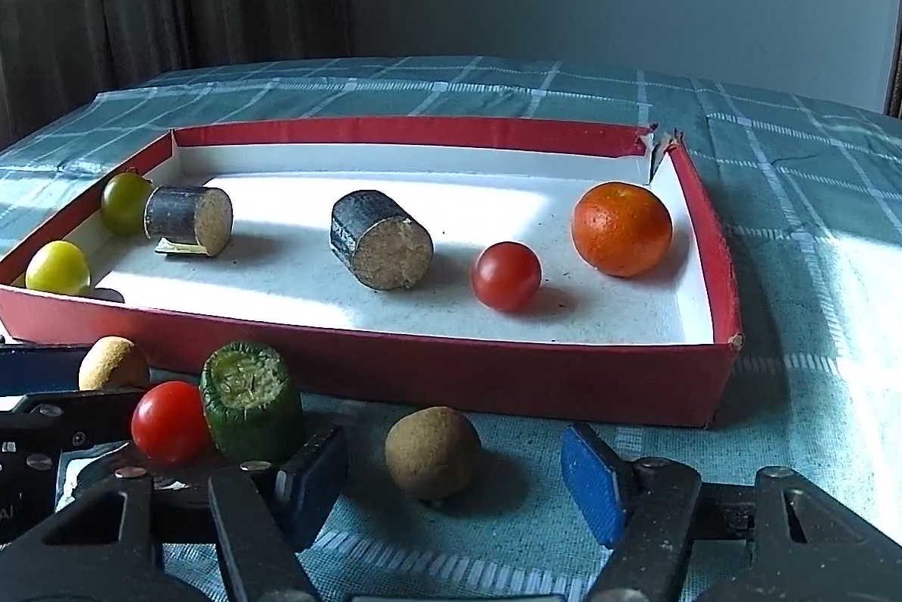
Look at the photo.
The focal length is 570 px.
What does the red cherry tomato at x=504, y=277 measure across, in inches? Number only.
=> 1.0
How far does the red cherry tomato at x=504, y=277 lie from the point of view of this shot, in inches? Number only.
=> 8.4
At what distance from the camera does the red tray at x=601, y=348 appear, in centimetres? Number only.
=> 15.2
